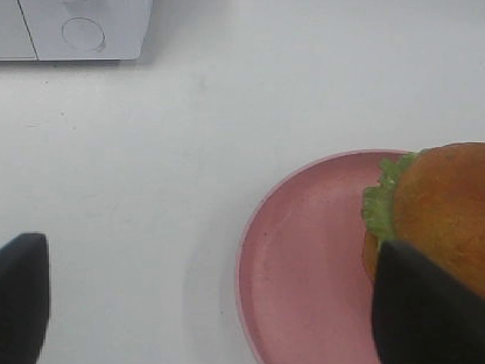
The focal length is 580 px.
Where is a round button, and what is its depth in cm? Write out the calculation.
Pixel: (83, 35)
Endpoints: (62, 34), (103, 34)
Apparent size = 103 − 62 = 41 px
Real size ≈ 3.4 cm
Distance = focal length × real size ÷ apparent size = 580 × 3.4 ÷ 41 = 48.1 cm
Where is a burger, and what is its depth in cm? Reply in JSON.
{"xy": [477, 205], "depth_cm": 29.0}
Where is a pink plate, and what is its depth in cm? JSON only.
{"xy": [303, 284], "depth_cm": 36.5}
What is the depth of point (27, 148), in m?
0.462
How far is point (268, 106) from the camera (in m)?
0.484
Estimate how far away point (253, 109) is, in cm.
48.3
